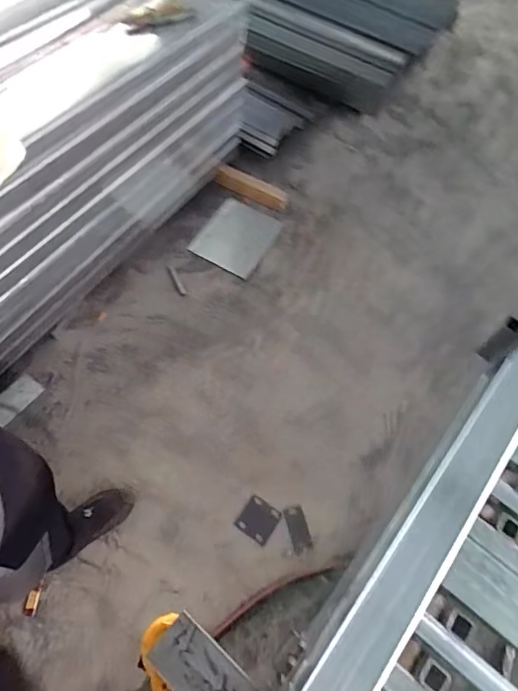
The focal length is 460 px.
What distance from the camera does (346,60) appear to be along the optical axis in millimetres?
1967

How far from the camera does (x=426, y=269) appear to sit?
5.597ft

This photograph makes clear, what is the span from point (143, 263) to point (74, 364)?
440 millimetres

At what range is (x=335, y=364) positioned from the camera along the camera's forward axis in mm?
1533

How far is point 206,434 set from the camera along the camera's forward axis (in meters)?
1.40

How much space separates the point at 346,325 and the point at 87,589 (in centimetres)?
109.2

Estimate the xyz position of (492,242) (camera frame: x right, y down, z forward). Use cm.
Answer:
(87.6, -38.8, 172.8)

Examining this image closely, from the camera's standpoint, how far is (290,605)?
3.827 feet

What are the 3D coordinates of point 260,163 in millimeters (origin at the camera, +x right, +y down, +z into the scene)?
(4, -744, 1885)

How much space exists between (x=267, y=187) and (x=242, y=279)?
42.9 centimetres

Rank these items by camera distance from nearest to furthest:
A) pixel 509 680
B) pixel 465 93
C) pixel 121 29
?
pixel 509 680, pixel 121 29, pixel 465 93

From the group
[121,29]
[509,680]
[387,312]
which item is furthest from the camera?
[387,312]

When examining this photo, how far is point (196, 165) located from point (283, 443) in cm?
113.9

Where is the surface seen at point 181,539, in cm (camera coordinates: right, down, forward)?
(-20.9, 52.3, 124.3)

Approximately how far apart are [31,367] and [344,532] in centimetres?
104.4

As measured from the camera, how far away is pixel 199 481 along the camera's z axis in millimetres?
1323

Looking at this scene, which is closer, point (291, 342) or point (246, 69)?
point (291, 342)

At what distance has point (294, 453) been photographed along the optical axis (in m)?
1.39

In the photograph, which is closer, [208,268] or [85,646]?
[85,646]

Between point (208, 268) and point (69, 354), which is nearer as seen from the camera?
point (69, 354)

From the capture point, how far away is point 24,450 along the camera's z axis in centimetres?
70.8

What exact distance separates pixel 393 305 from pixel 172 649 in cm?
134.1

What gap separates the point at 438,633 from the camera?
423mm
